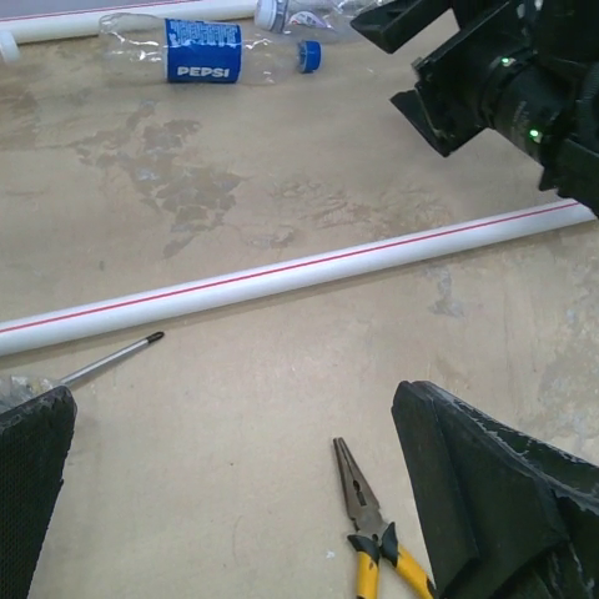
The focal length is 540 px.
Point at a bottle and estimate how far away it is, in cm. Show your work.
Location: (174, 50)
Endpoints: (104, 47), (320, 51)
Apparent size = sqrt((320 - 104)^2 + (51 - 47)^2) = 216 px
Actual size: about 22.8 cm
Distance from the camera = focal length * actual size / apparent size = 540 * 22.8 / 216 = 57.0 cm
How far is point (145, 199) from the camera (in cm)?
50.0
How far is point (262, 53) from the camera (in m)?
0.590
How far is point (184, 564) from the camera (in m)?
0.353
